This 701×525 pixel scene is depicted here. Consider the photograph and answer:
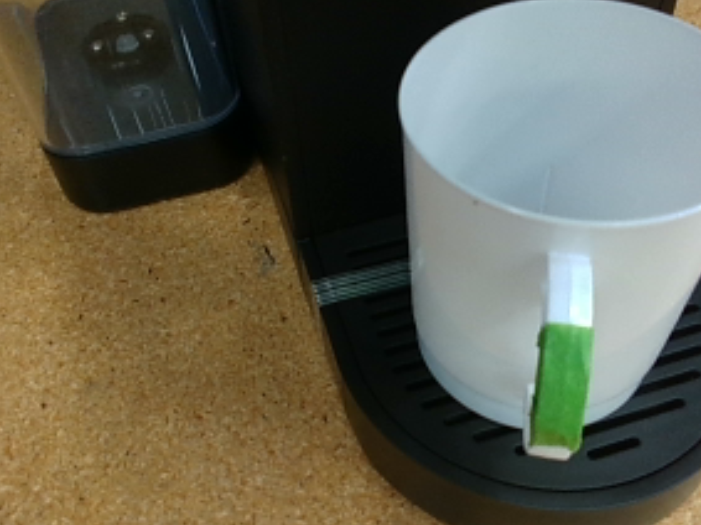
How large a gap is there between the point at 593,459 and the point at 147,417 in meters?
0.133

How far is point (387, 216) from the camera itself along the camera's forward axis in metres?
0.248

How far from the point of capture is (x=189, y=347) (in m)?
0.255

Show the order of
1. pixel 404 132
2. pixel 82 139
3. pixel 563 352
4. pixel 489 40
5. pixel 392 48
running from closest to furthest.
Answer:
pixel 563 352 < pixel 404 132 < pixel 489 40 < pixel 392 48 < pixel 82 139

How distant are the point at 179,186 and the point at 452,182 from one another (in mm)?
180

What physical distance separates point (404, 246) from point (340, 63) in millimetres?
64

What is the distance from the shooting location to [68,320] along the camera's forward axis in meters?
0.266

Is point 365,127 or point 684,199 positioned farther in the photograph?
point 365,127

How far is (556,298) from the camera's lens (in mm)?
132

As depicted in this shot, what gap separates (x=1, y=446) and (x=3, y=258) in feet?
0.266

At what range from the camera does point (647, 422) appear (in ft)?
0.641

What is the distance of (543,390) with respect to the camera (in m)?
0.130

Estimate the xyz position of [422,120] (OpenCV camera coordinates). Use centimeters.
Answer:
(1.7, -3.3, 17.7)

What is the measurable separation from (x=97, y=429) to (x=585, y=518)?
14.6 centimetres

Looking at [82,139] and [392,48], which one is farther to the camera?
[82,139]

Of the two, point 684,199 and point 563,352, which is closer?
point 563,352

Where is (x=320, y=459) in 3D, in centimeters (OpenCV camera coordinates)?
(-0.9, 5.9, 22.6)

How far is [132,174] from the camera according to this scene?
0.289m

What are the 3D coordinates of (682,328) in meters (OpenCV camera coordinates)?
(0.092, 0.018, 0.213)

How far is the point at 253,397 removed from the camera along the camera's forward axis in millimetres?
241

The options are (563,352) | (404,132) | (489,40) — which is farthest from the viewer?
(489,40)

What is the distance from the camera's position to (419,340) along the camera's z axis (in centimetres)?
20.8
